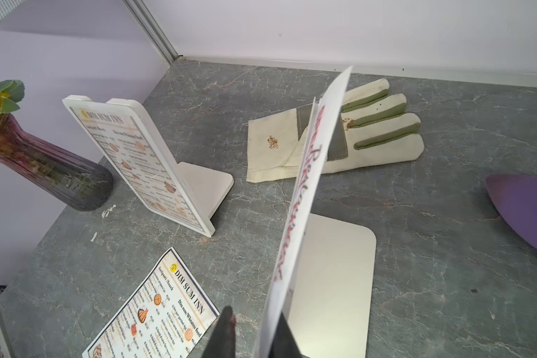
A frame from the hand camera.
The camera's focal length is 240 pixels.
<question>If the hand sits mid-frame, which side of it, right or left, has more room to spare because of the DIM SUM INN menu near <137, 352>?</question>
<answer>Right.</answer>
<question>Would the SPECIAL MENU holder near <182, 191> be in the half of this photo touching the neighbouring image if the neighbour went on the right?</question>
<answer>No.</answer>
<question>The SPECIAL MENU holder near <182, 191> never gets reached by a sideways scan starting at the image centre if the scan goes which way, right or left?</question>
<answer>Right.</answer>
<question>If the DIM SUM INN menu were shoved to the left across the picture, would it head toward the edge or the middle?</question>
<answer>The edge.</answer>
